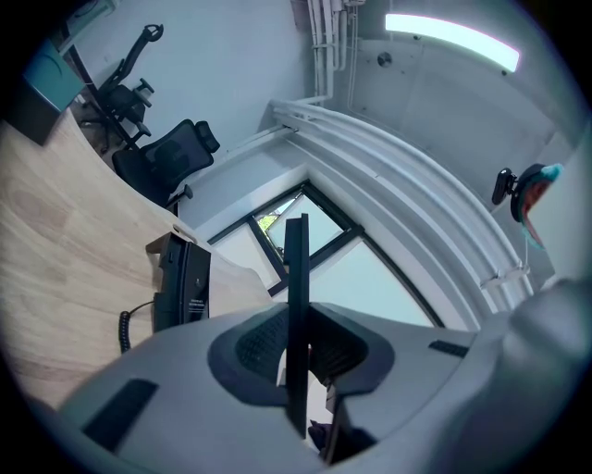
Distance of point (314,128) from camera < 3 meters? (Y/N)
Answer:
Y
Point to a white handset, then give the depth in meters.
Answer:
not in this picture
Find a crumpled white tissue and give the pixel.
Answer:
crumpled white tissue not found
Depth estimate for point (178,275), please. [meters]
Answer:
0.199 meters
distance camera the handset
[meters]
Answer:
0.178 meters
